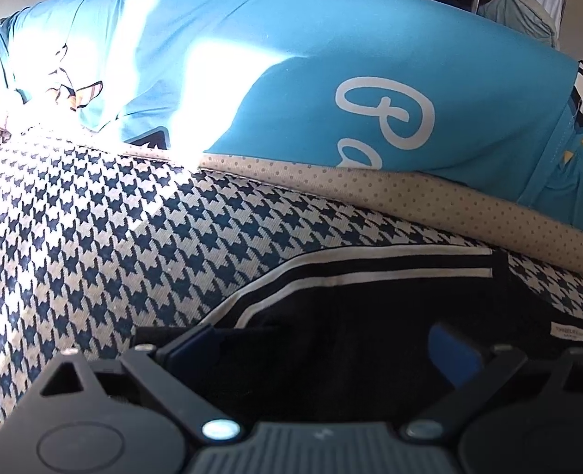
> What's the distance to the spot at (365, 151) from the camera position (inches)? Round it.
About 10 in from the camera.
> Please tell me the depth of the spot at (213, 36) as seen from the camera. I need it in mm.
The camera is 266 mm from the spot at (213, 36).
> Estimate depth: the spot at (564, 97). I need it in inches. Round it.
8 in from the camera.
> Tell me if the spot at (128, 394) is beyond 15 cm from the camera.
No
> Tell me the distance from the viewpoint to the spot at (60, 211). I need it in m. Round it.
Estimated at 0.26 m.
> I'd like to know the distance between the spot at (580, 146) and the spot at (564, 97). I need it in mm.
Around 46 mm.
